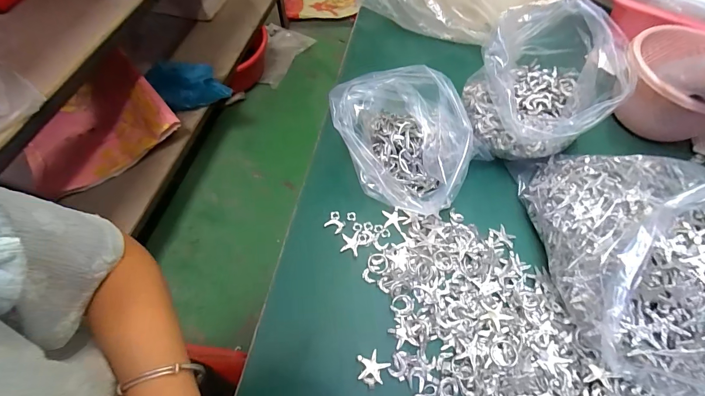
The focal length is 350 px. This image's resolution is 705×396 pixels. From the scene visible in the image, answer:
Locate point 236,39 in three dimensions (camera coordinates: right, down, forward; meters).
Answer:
(-0.418, -0.571, 1.253)

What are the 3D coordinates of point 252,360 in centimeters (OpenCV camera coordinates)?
(-8.9, 14.5, 31.0)

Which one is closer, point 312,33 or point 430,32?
point 430,32

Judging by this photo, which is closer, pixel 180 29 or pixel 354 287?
pixel 354 287

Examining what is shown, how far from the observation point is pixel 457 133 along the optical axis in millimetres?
343

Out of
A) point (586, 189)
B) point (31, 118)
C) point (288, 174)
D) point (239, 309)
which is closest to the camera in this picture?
point (586, 189)

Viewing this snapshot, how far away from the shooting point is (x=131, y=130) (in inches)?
40.06

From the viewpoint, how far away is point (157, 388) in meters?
0.263

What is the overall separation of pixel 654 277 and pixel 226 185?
1147mm

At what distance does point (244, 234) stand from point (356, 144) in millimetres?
853

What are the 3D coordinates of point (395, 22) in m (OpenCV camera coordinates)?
(0.066, -0.269, 0.530)

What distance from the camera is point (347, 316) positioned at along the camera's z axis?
333 mm

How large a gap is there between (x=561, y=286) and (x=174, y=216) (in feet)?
3.680

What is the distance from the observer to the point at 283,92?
4.526 feet

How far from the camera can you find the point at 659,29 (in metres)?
0.424

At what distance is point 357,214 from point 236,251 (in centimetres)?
81.1

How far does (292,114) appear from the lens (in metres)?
1.327

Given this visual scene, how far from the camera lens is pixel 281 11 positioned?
149.4cm

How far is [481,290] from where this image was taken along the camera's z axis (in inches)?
13.36

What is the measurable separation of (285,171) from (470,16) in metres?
0.847

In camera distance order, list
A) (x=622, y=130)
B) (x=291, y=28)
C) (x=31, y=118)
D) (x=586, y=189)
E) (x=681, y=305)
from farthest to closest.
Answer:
1. (x=291, y=28)
2. (x=31, y=118)
3. (x=622, y=130)
4. (x=586, y=189)
5. (x=681, y=305)

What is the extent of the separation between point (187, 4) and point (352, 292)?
4.294ft

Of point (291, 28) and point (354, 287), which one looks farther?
point (291, 28)
